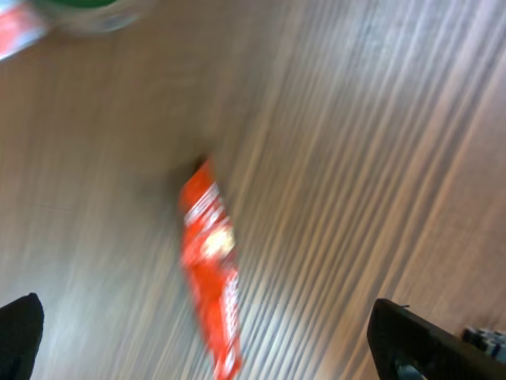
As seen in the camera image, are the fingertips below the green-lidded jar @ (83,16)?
Yes.

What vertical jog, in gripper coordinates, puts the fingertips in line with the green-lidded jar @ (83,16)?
Move the gripper 3.1 inches up.

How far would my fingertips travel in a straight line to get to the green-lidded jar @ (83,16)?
The green-lidded jar @ (83,16) is 5.7 inches away.

